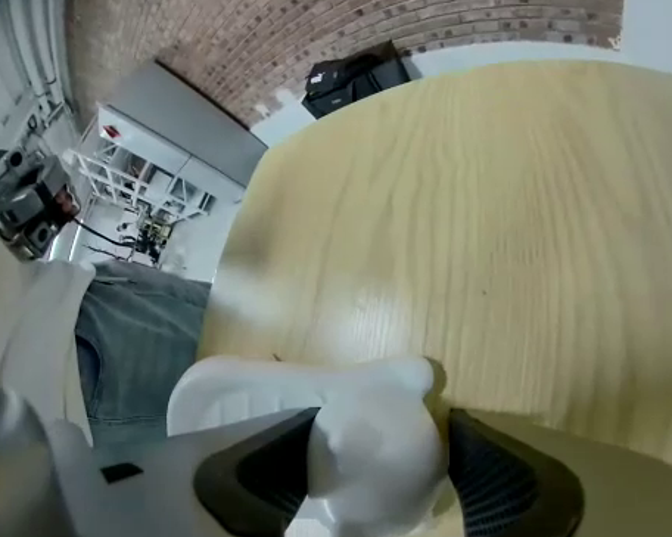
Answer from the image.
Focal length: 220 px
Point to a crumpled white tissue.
Can't see any crumpled white tissue.
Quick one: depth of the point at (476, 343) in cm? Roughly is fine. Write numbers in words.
Nine centimetres.
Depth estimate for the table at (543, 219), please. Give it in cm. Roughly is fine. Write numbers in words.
Nine centimetres.
